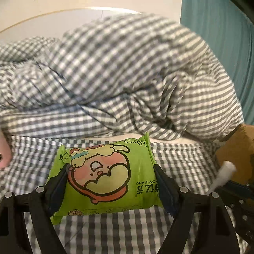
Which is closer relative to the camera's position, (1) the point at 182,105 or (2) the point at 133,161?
(2) the point at 133,161

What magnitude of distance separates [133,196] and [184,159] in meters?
0.242

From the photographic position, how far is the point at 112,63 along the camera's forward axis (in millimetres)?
192

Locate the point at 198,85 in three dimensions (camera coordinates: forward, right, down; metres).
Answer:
(0.253, 0.184, -0.105)

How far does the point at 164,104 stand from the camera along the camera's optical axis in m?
0.284

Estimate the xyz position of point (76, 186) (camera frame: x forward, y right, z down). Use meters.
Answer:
(0.082, -0.039, 0.047)

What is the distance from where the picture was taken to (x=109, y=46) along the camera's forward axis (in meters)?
0.173

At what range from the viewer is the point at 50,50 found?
164mm

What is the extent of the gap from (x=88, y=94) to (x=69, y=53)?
0.090 metres

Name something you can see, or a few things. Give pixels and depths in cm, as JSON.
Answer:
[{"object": "checked quilt", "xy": [116, 68], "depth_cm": 20.1}, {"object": "green wipes pack", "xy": [104, 176], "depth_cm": 9.1}]

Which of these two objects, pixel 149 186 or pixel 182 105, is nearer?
pixel 149 186

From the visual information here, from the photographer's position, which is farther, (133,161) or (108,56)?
(108,56)

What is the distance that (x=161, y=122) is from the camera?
0.326 metres

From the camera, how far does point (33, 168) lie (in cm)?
18.3

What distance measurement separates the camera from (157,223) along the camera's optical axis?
0.501 ft

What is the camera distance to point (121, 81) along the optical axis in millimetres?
230

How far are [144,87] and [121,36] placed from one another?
0.135 m

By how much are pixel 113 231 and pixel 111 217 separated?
2.7cm
